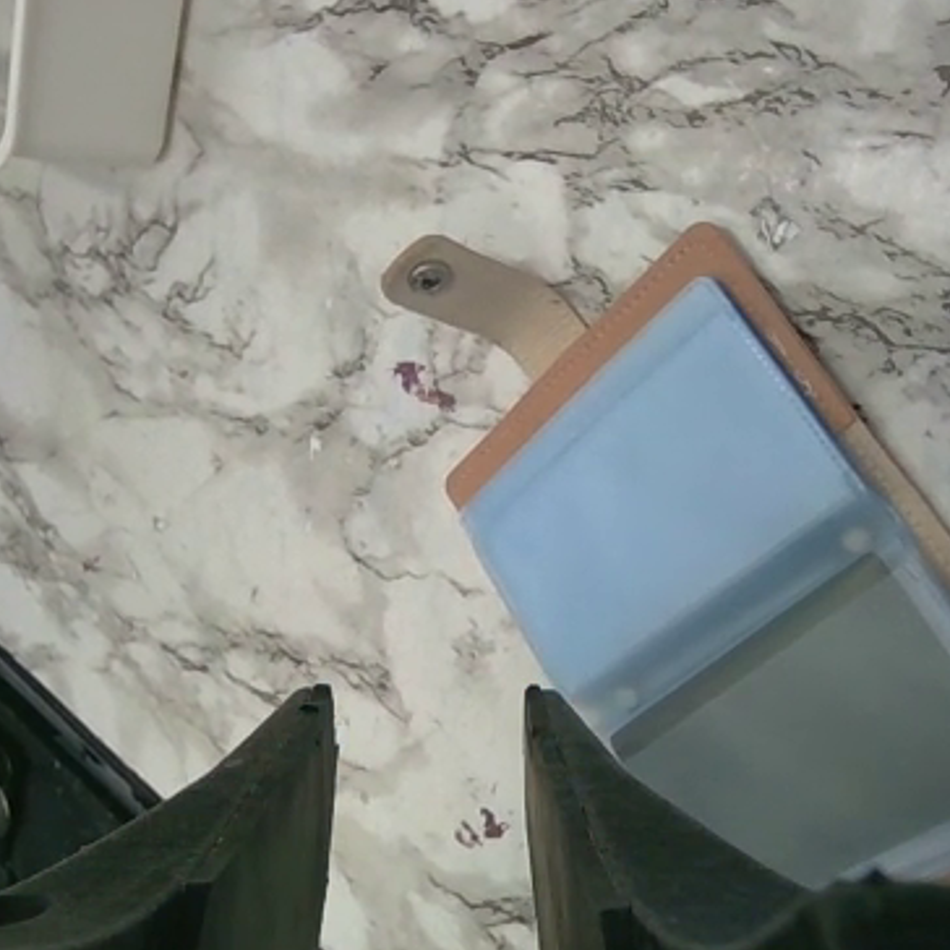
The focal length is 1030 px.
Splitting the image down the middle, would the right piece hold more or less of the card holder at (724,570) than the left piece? more
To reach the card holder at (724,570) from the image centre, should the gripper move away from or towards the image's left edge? away from
